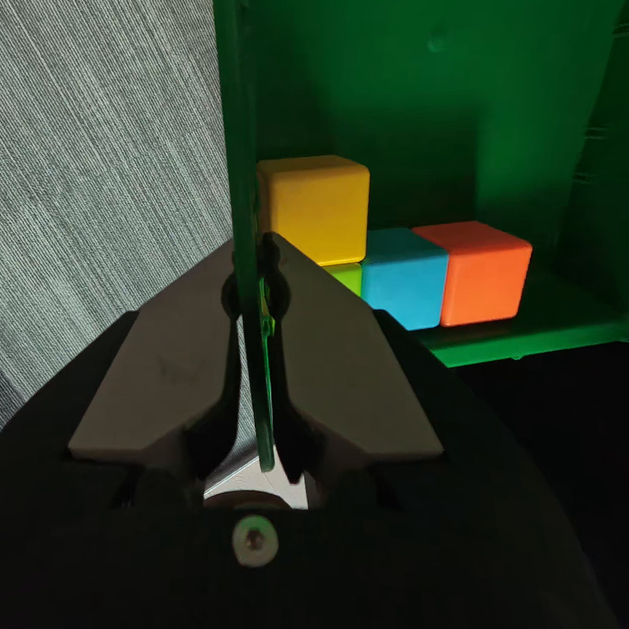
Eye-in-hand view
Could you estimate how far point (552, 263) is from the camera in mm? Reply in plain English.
The camera is separated from point (552, 263) by 243 millimetres.
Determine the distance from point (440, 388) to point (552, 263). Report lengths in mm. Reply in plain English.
Going straight from point (440, 388) to point (552, 263) covers 200 millimetres.
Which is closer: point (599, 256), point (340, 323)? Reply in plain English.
Checking point (599, 256) against point (340, 323), the one with less depth is point (340, 323).
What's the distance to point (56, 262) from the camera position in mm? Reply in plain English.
The distance from the camera to point (56, 262) is 843 millimetres.
